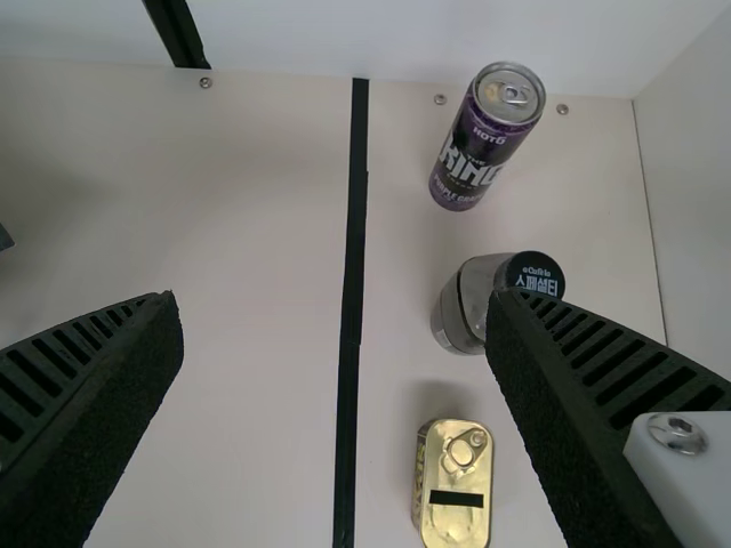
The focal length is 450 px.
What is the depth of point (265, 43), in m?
0.453
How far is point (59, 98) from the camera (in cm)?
46.7
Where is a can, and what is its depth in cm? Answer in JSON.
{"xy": [504, 102], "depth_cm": 32.2}
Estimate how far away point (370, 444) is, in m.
0.394
